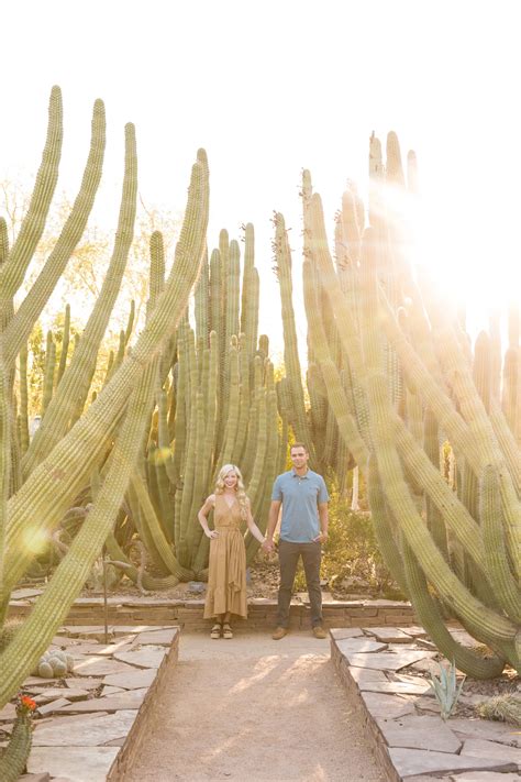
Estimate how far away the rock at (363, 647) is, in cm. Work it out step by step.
Opposite edges: (338, 648), (382, 643)
True size ≈ 33.6 cm
Apparent size = √((382 − 338)² + (648 − 643)²) = 44 px
Focal length ≈ 920 px
Distance = focal length × true size ÷ apparent size = 920 × 33.6 ÷ 44 = 702.5 cm
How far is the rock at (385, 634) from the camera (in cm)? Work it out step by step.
Opposite edges: (366, 634), (410, 635)
True size ≈ 35.6 cm
Apparent size = √((410 − 366)² + (635 − 634)²) = 44 px
Distance = focal length × true size ÷ apparent size = 920 × 35.6 ÷ 44 = 744.4 cm
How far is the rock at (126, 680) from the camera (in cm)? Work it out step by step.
Opposite edges: (105, 675), (153, 681)
True size ≈ 30.9 cm
Apparent size = √((153 − 105)² + (681 − 675)²) = 48 px
Distance = focal length × true size ÷ apparent size = 920 × 30.9 ÷ 48 = 592.2 cm
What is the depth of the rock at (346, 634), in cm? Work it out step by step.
Opposite edges: (329, 635), (362, 632)
True size ≈ 26.9 cm
Apparent size = √((362 − 329)² + (635 − 632)²) = 33 px
Distance = focal length × true size ÷ apparent size = 920 × 26.9 ÷ 33 = 749.9 cm
